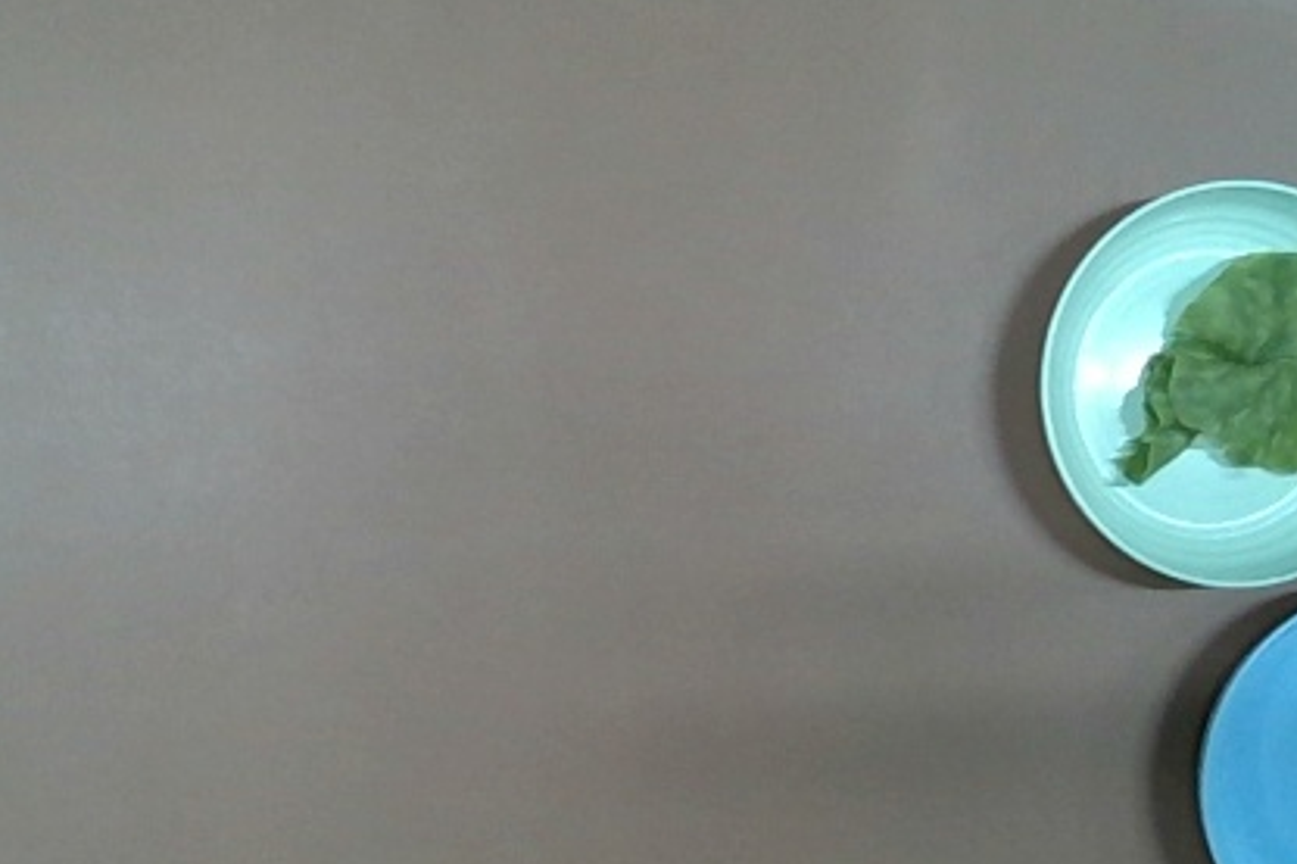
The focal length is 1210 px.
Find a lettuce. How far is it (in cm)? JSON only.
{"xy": [1245, 378], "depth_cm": 59.0}
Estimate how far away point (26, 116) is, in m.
0.581
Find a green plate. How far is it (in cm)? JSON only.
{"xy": [1211, 522], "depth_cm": 60.2}
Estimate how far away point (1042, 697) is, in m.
0.609
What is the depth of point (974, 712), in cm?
60.8
